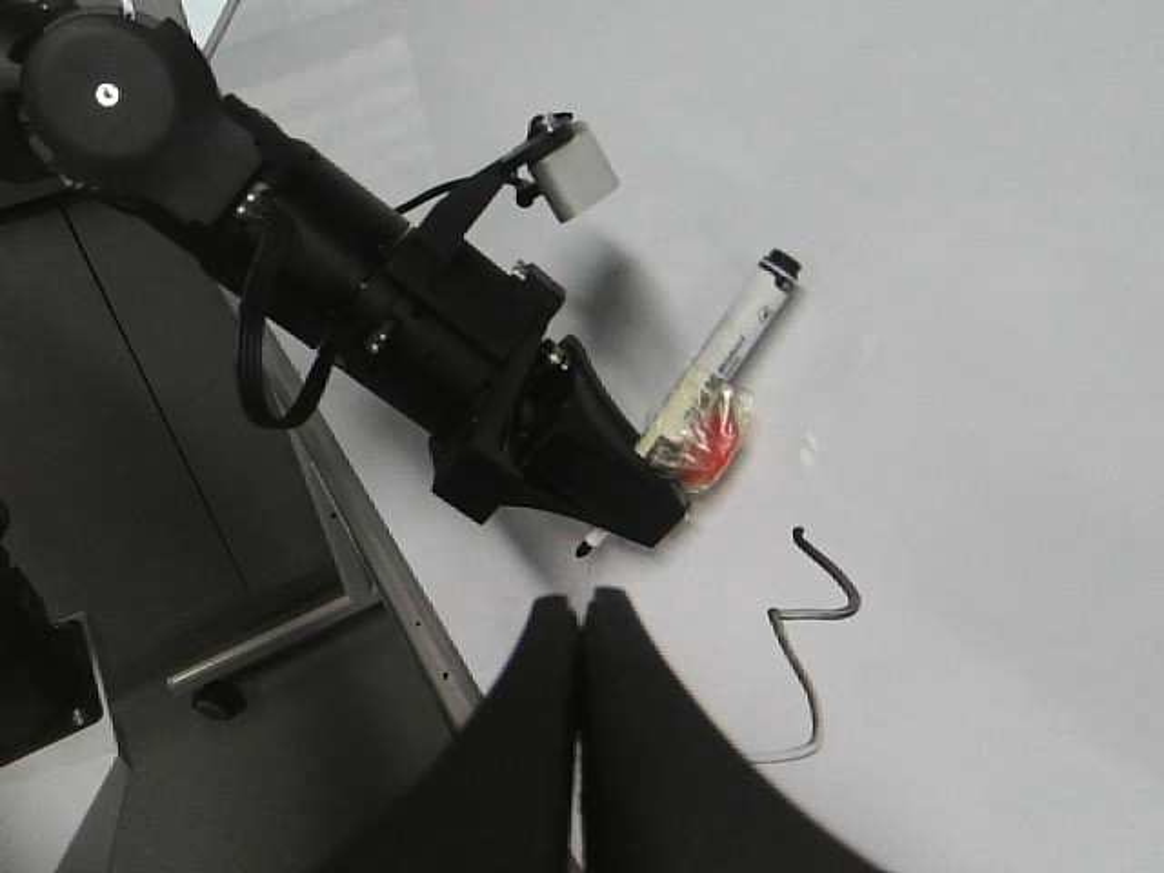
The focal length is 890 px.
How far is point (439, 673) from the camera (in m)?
0.405
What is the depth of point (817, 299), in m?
0.322
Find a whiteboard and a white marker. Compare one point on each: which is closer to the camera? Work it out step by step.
Whiteboard: at (955, 164), depth ≈ 29.5 cm
White marker: at (770, 286), depth ≈ 33.2 cm
Compare the depths: 29.5 < 33.2
Answer: whiteboard
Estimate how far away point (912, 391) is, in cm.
29.3
